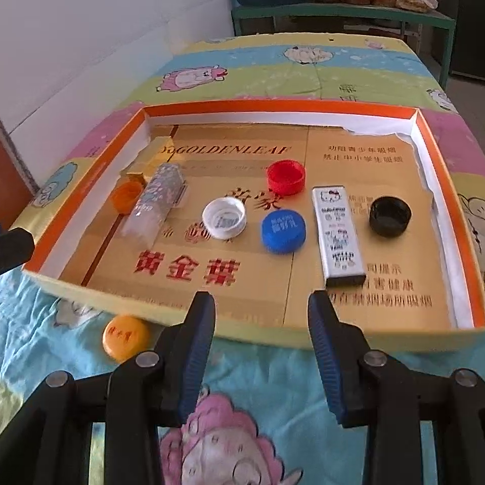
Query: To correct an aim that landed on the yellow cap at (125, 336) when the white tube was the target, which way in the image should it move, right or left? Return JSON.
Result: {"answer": "right"}
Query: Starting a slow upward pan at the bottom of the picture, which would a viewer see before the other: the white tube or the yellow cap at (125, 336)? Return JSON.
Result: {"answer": "the yellow cap"}
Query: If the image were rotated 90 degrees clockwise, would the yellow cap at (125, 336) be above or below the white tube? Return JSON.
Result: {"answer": "above"}
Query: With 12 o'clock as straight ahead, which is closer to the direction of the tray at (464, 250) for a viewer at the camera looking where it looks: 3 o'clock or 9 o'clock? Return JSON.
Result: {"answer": "3 o'clock"}
